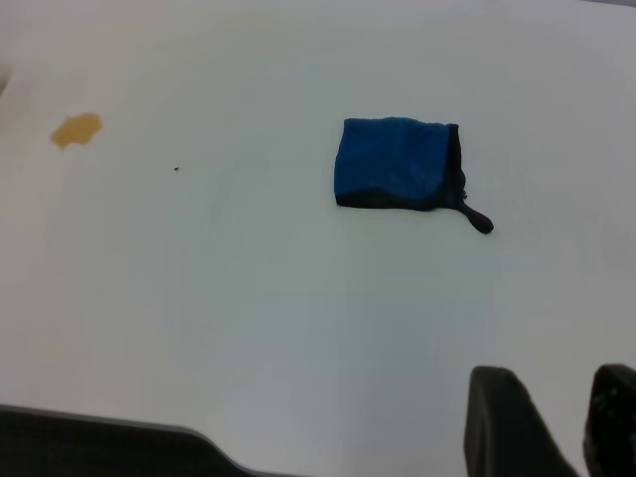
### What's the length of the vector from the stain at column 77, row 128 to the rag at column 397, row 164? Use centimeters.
32.8 centimeters

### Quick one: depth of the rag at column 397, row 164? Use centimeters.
58.6 centimeters

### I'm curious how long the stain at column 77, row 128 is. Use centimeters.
5.1 centimeters

